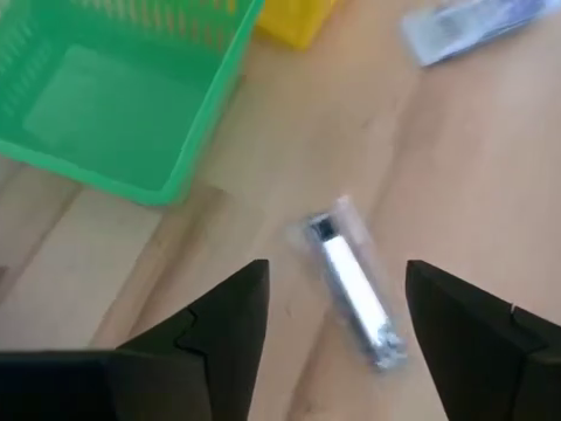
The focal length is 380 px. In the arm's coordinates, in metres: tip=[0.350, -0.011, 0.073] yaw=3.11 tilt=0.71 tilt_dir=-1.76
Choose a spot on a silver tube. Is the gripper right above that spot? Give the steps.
Silver tube: at (352, 291)
Where the gripper would land: (307, 308)
Error right in the picture ≈ 0.020 m
Error up in the picture ≈ 0.007 m
Picture right, in the arm's axes = (cos(yaw), sin(yaw)) = (cos(3.11), sin(3.11)) = (-1.000, 0.032)
Picture up, in the arm's axes = (-sin(yaw), cos(yaw)) = (-0.032, -1.000)
Move = error right × picture right + error up × picture up = 0.020 × (-1.000, 0.032) + 0.007 × (-0.032, -1.000) = (-0.020, -0.006) m
Goal = tip + move = (0.350, -0.011) + (-0.020, -0.006) = (0.330, -0.017) m
Distance to move = √((-0.020)² + (-0.006)²) = 0.021 m
Lined up (within 0.02 m)? 0.021 ≥ 0.02, so no
